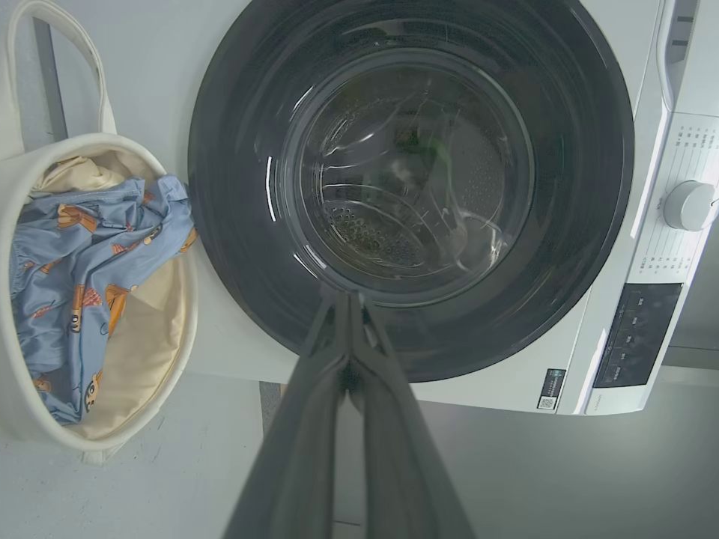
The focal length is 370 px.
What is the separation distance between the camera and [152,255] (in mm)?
377

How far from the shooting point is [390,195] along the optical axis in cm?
46.8

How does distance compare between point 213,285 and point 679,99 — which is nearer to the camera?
point 679,99

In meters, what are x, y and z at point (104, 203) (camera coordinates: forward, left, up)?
(0.355, 0.251, 0.064)

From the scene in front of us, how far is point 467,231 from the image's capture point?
0.46m

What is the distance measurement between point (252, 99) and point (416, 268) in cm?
27.7

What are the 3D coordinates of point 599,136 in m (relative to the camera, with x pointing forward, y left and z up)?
(0.363, -0.242, 0.134)

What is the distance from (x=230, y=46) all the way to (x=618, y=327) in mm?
529

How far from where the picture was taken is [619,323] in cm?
42.3

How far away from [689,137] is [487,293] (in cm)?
26.0

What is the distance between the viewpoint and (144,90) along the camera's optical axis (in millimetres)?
433

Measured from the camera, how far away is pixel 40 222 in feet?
1.06

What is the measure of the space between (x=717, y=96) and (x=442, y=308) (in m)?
0.35

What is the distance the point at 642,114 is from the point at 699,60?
6.9 cm

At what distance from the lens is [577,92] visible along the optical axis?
1.169ft

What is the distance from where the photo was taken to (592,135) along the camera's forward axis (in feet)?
1.20

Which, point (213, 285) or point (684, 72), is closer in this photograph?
point (684, 72)

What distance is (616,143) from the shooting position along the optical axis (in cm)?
35.5

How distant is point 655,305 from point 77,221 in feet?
1.99

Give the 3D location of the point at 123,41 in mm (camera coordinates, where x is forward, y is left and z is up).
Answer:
(418, 281, 271)
